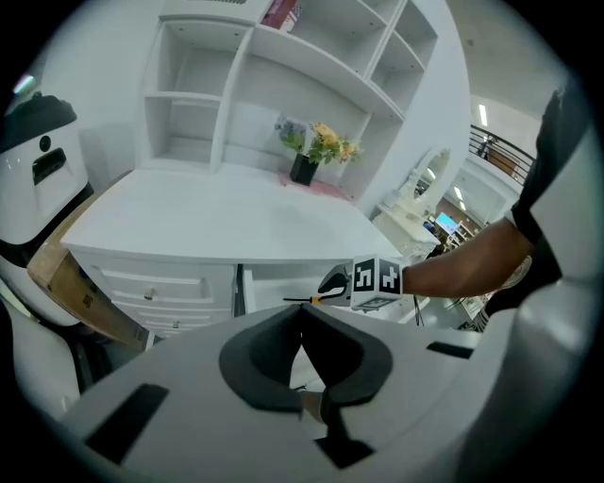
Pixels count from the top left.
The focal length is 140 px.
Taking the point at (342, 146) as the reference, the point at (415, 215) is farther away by 871 mm.
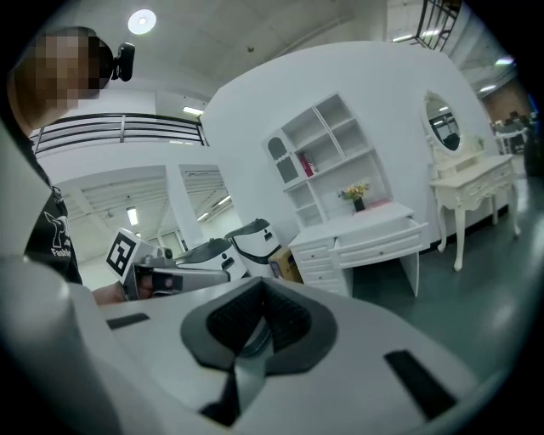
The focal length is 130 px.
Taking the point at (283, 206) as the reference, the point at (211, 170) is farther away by 598 mm.
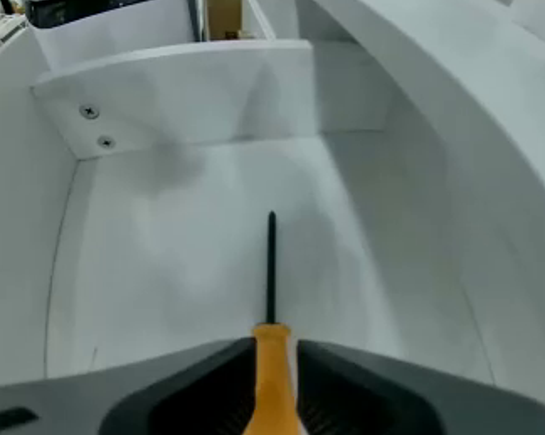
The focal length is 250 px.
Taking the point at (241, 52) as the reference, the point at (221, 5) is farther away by 350 mm.
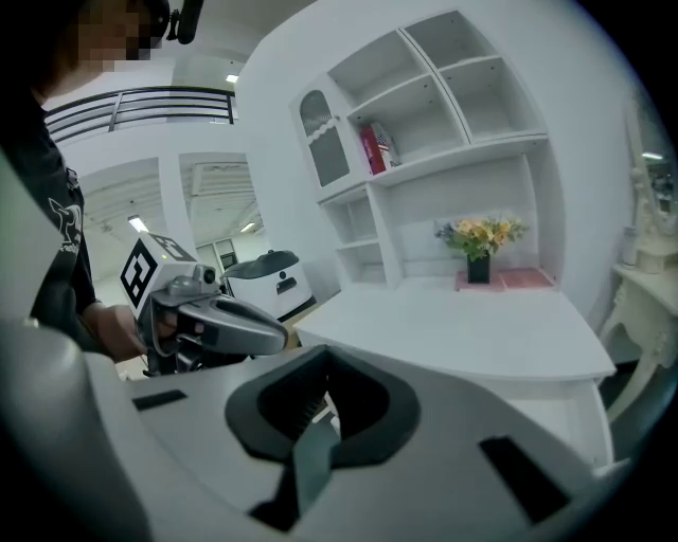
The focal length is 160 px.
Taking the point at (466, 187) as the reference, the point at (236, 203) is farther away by 2960 mm.
